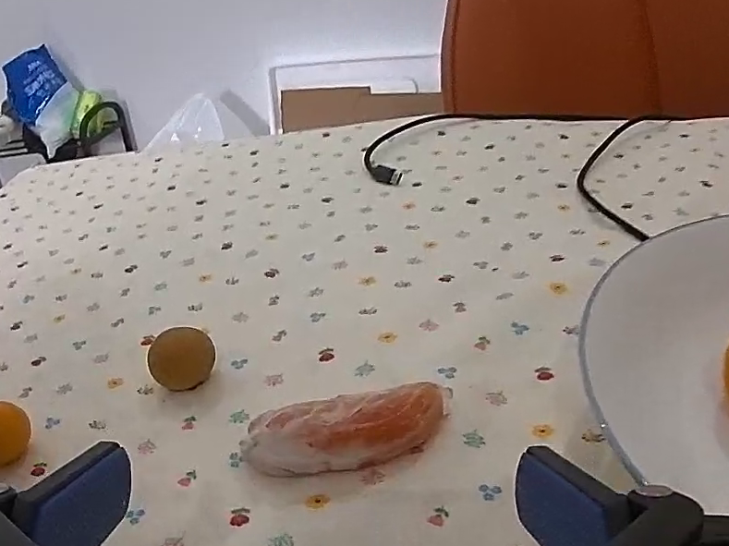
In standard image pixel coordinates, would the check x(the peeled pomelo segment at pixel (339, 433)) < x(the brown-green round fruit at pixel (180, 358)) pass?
no
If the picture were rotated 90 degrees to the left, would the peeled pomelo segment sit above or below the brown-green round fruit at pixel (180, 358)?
above
